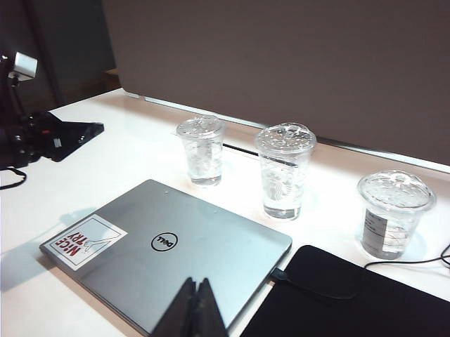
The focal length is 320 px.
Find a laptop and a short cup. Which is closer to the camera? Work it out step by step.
Laptop: pixel (176, 246), depth ≈ 48.0 cm
Short cup: pixel (394, 214), depth ≈ 41.1 cm
Comparison: 41.1 < 48.0
Answer: short cup
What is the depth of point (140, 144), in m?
0.842
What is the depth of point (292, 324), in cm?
37.8
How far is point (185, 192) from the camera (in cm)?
60.2
